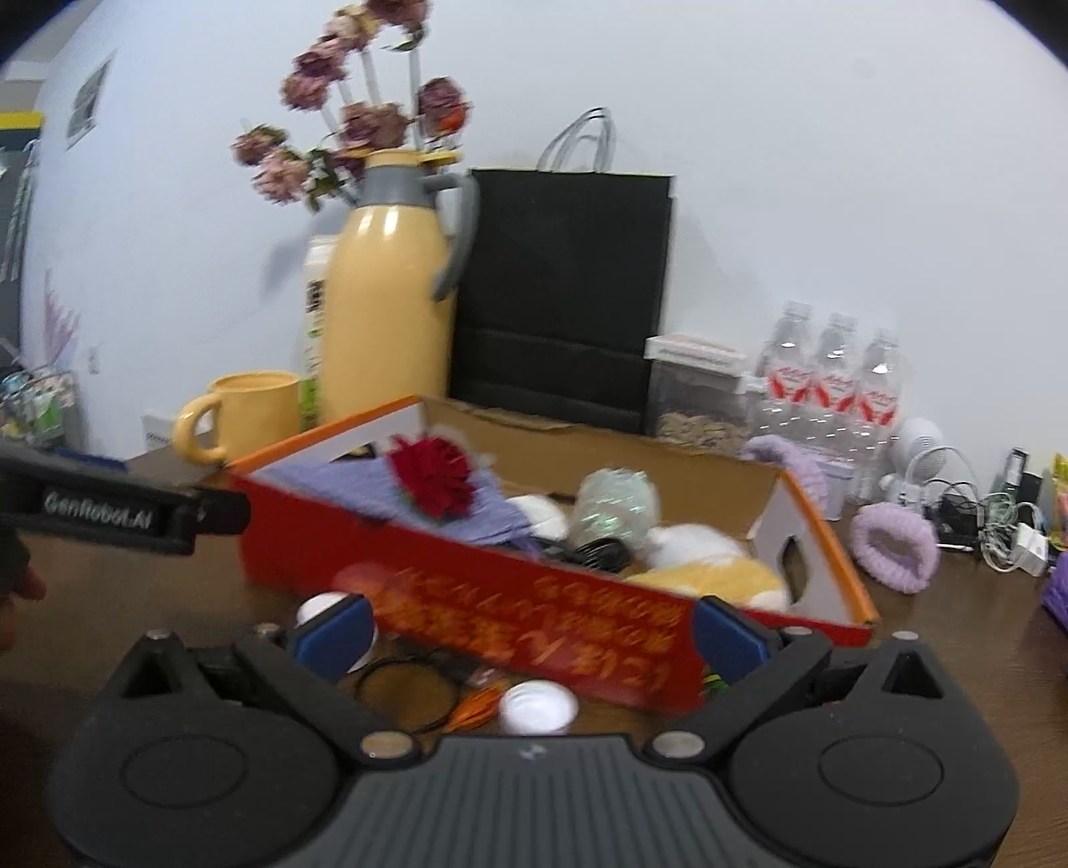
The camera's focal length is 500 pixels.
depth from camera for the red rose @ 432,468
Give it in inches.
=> 10.5 inches, roughly.
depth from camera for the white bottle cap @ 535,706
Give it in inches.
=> 7.8 inches, roughly.
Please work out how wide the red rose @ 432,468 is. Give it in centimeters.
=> Best guess: 4.0 centimeters.
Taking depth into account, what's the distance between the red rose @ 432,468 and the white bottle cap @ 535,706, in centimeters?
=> ~13.6 centimeters
